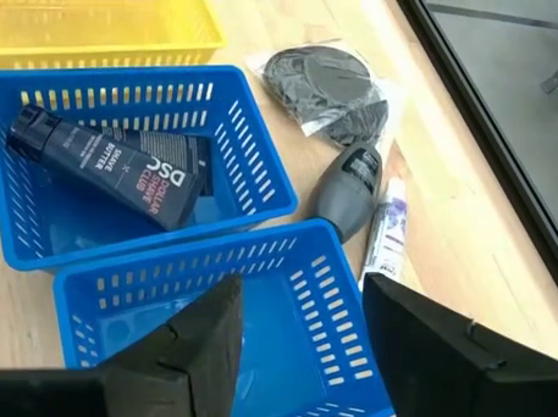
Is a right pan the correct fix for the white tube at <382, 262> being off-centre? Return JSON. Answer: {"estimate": "yes"}
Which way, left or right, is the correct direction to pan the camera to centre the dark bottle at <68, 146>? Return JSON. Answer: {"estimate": "left"}
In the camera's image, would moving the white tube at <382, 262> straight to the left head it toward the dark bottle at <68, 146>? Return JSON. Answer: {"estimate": "yes"}
